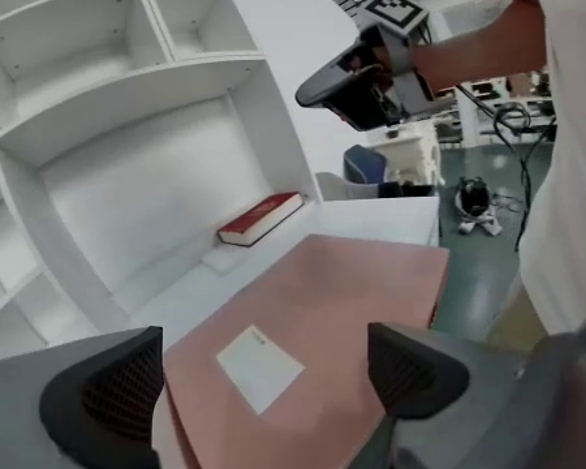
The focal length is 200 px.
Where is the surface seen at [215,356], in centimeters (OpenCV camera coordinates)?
(-8.7, 14.3, 19.6)

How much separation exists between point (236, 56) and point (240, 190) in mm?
452

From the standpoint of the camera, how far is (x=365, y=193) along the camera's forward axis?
105.9cm

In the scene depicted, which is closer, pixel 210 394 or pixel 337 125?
pixel 210 394

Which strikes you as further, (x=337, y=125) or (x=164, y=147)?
(x=337, y=125)

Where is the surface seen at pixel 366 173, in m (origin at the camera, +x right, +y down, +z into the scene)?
(0.483, -0.393, 1.229)

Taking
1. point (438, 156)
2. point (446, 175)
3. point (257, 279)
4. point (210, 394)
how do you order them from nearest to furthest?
1. point (210, 394)
2. point (257, 279)
3. point (438, 156)
4. point (446, 175)

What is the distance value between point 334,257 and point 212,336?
0.203 meters

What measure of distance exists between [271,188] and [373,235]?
518 millimetres

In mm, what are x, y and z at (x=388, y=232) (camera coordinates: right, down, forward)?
(197, -4, 389)

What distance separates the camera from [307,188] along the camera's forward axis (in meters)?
0.687

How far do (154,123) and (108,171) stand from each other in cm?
21.1

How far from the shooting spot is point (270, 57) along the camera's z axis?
30.63 inches

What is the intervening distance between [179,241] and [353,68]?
0.628 metres

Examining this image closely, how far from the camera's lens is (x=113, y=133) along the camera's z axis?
402 mm

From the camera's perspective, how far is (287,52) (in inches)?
33.61

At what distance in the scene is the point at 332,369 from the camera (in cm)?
15.3

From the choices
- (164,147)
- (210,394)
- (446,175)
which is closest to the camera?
(210,394)

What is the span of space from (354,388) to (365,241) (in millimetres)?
206

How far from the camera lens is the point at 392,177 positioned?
148.6 centimetres

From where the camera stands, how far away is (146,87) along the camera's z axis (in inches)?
12.68

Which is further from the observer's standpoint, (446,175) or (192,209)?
(446,175)

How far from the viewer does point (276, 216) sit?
605 mm
